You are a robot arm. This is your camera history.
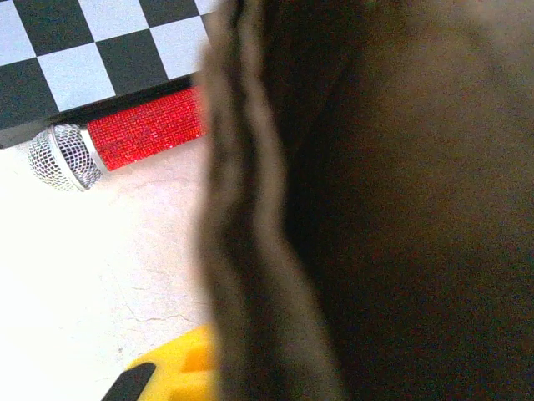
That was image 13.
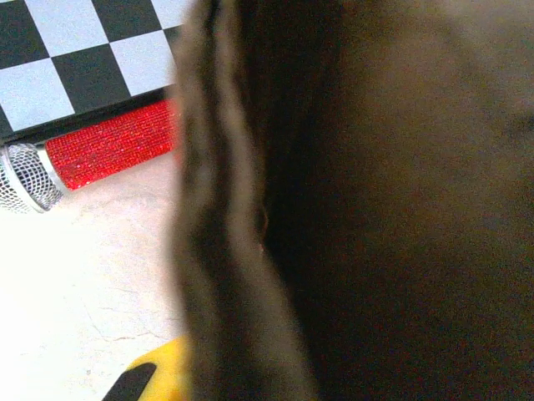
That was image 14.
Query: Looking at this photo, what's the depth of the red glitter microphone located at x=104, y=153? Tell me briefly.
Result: About 23.3 centimetres.
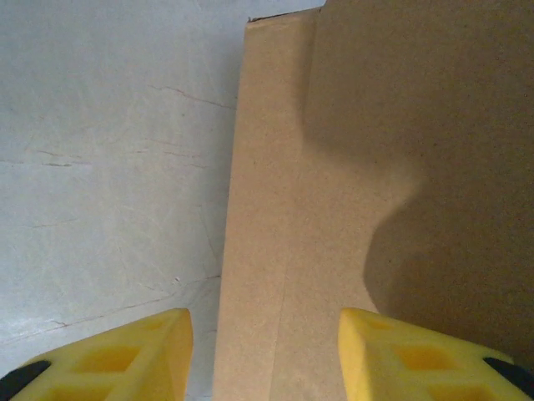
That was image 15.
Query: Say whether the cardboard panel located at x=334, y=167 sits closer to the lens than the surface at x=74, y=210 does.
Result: Yes
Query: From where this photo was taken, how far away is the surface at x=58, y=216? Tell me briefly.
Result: Looks like 14.3 centimetres.
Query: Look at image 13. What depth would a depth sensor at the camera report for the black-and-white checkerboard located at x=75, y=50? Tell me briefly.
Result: Looks like 22.9 centimetres.
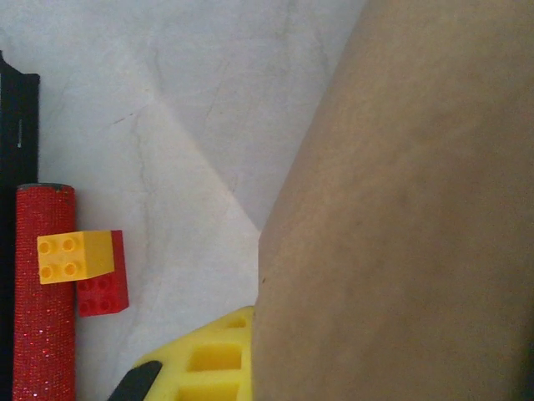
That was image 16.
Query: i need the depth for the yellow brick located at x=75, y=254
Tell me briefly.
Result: Maybe 21.4 centimetres.
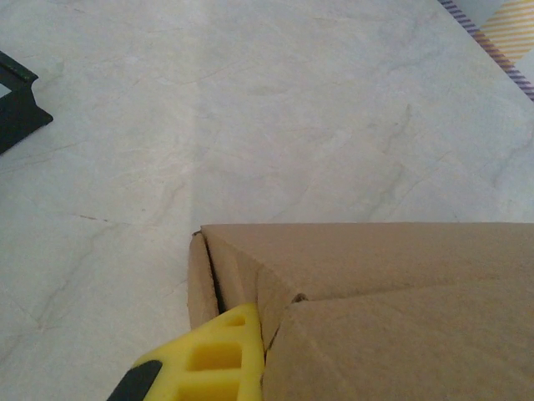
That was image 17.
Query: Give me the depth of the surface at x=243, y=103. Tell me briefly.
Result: 30.0 centimetres or so.
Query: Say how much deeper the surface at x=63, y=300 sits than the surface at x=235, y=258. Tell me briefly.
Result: It's 8.1 centimetres farther away.
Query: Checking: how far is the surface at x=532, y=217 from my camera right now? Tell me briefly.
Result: Depth: 35.1 centimetres.
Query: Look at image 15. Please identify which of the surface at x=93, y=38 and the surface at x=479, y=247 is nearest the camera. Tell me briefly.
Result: The surface at x=479, y=247.
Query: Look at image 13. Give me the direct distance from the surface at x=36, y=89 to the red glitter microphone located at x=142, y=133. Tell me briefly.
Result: About 7.4 centimetres apart.
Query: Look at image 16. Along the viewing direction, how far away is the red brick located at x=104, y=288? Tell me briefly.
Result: It's about 24.8 centimetres away.
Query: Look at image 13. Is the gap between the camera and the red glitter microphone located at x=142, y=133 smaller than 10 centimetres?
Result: No
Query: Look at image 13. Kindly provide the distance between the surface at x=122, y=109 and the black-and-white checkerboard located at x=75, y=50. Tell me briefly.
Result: Looks like 4.9 centimetres.
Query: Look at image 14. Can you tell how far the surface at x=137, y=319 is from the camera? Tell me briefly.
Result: Approximately 27.8 centimetres.
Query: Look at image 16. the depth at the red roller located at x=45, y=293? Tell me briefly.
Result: Looks like 23.4 centimetres.
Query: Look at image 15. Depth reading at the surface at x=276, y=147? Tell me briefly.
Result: Around 11.9 centimetres.
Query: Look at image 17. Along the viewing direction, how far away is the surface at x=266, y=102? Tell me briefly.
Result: 31.0 centimetres from the camera.
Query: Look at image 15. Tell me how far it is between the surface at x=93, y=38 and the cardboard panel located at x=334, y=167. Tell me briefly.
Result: About 11.3 centimetres, straight-line.
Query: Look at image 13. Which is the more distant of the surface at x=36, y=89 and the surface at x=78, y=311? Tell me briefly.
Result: Looks like the surface at x=78, y=311.
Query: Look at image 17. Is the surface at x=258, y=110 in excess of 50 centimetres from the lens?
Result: No
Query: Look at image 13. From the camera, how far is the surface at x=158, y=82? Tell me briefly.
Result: 24.1 centimetres.
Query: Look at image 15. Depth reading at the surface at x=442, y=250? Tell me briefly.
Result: Around 7.6 centimetres.
